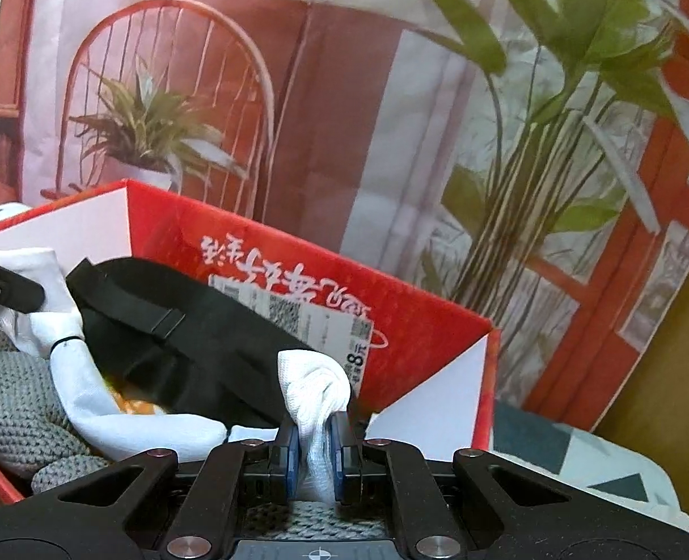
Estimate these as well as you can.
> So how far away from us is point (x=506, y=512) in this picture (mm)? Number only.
61
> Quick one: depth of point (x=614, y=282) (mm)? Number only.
423
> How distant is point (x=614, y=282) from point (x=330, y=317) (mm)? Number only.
351
